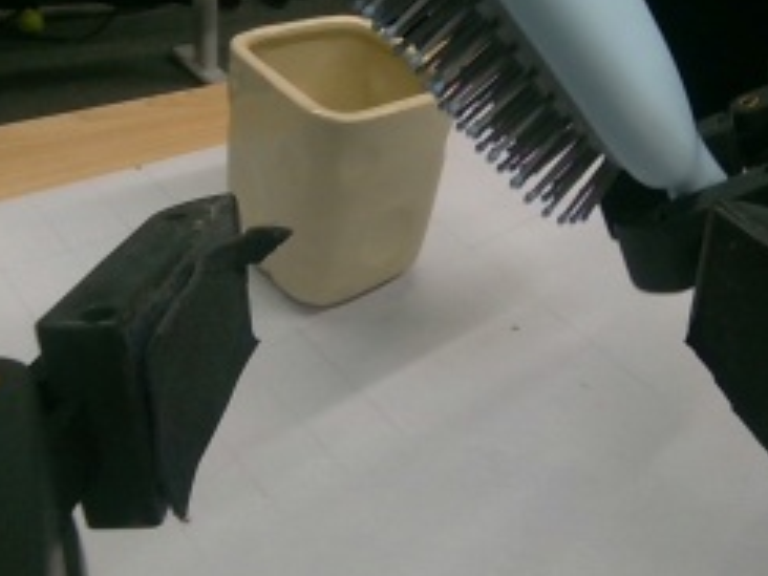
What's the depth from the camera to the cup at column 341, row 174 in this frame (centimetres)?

27.4 cm

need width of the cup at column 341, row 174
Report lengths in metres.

0.097 m

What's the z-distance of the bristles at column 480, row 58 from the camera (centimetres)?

14.3 cm

